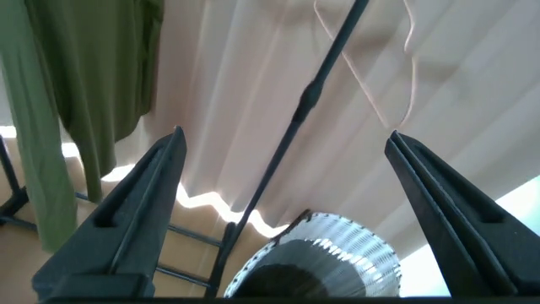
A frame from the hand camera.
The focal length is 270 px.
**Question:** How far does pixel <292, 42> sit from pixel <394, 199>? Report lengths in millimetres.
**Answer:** 703

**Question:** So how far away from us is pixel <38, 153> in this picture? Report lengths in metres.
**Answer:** 0.482

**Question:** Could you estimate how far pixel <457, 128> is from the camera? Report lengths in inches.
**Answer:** 31.5

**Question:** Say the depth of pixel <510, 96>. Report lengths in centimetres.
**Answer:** 71.9

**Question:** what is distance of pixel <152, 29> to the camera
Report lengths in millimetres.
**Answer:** 688

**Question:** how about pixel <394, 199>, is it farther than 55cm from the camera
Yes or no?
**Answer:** Yes.

